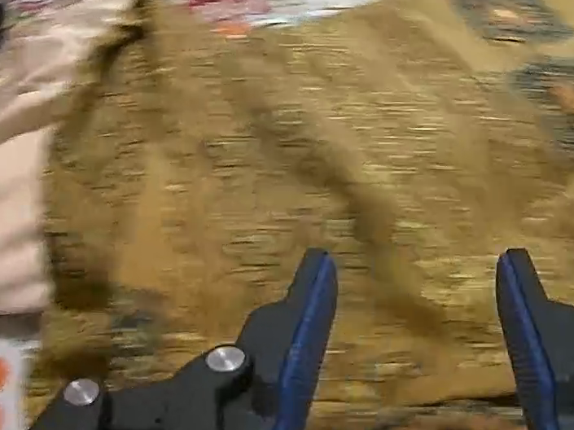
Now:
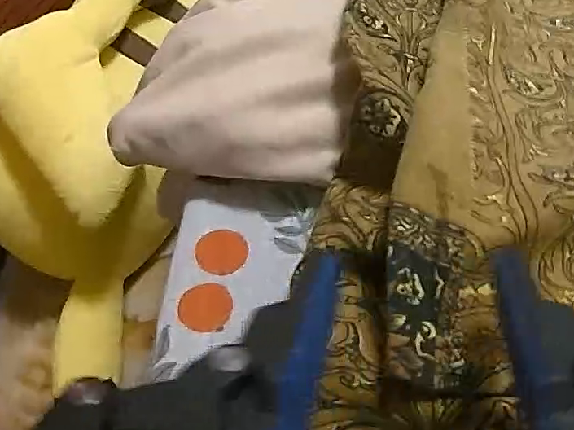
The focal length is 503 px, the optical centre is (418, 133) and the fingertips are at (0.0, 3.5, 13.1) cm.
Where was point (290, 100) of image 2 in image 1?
[14, 243]
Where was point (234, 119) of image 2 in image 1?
out of view
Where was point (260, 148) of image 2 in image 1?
[0, 289]
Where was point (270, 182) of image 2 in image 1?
[18, 311]
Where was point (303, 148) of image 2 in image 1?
[30, 282]
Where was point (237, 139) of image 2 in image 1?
out of view
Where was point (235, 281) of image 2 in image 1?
[3, 395]
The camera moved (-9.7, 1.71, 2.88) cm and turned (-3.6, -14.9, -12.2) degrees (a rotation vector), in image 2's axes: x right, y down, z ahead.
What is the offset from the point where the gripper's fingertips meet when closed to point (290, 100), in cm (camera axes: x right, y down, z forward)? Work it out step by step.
Same point in image 1: (14, 243)
Lens distortion: too large to triangulate
Estimated depth ≈ 19.5 cm
Right of the camera = (x - centre x) · depth / focal length = (290 - 418) · 19.5 / 503 = -5.0 cm
Down from the camera = (y - centre y) · depth / focal length = (100 - 133) · 19.5 / 503 = -1.3 cm
Offset = (right, down, depth) - fingertips = (-5.0, -1.3, 19.5) - (0.0, 3.5, 13.1) = (-5.0, -4.8, 6.4) cm
Between the fingers? no
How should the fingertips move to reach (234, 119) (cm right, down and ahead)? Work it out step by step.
Same point in image 1: out of view, so can't triangulate
Estimated depth ≈ 18.6 cm
Right of the camera ≈ -7.1 cm
Down from the camera ≈ -0.6 cm
Offset = (right, down, depth) - fingertips = (-7.1, -0.6, 18.6) - (0.0, 3.5, 13.1) = (-7.1, -4.1, 5.5) cm
Between the fingers? no
